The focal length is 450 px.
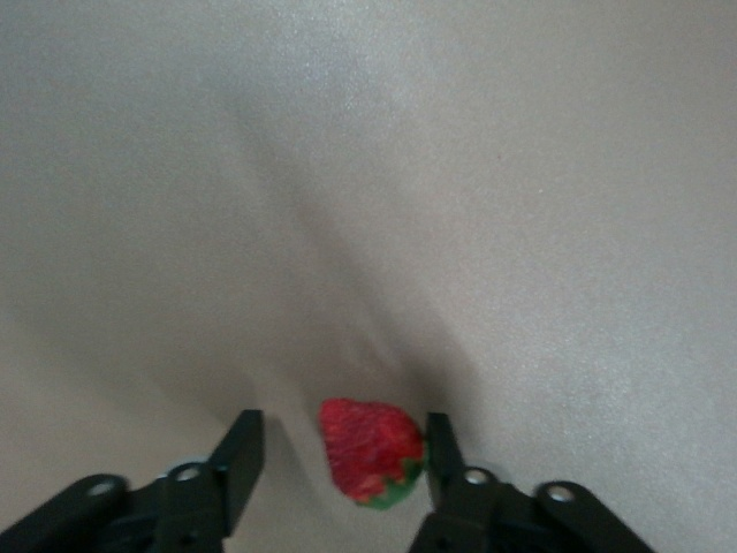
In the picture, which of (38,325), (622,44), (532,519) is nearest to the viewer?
(532,519)

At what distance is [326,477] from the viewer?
0.158 metres

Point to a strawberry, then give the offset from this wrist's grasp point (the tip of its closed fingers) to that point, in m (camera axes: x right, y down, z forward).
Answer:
[370, 453], offset (0.010, -0.009, -0.027)

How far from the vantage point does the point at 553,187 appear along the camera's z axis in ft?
0.473

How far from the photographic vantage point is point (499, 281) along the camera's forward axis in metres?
0.148

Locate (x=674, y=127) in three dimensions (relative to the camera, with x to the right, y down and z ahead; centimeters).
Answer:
(9.5, -4.9, 14.0)

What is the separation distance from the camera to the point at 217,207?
154mm

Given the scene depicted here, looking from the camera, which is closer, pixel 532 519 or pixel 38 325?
pixel 532 519

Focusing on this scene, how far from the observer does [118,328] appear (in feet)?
0.528

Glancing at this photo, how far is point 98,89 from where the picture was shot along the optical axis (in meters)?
0.155

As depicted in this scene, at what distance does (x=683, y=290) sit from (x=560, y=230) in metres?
0.044

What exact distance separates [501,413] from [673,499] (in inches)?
2.52

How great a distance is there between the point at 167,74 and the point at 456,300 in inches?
4.95

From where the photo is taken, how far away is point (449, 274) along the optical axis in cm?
14.9

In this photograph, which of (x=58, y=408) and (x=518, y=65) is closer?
(x=518, y=65)

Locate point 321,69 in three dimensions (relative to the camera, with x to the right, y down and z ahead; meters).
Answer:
(-0.017, -0.070, 0.148)

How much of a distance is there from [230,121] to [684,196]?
0.151 meters

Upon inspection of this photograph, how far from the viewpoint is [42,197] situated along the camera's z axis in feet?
0.524
